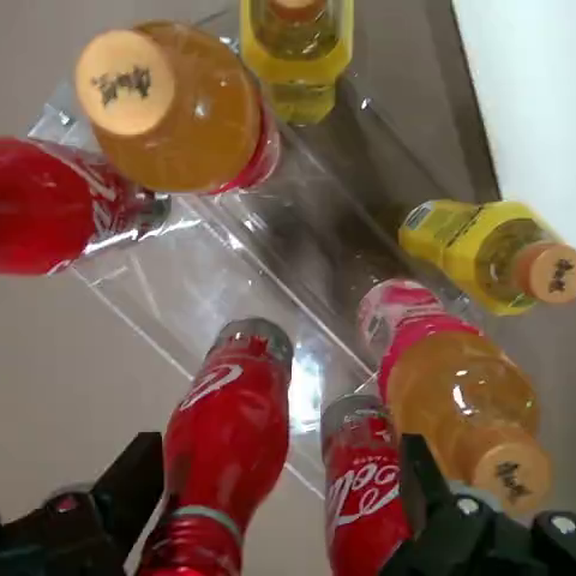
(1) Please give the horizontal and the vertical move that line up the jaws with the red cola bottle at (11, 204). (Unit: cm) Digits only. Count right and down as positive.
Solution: (-8.2, -7.9)
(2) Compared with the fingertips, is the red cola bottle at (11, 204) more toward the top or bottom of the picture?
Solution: top
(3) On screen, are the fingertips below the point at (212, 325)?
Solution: yes
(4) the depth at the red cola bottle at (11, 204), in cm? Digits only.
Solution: 14.1
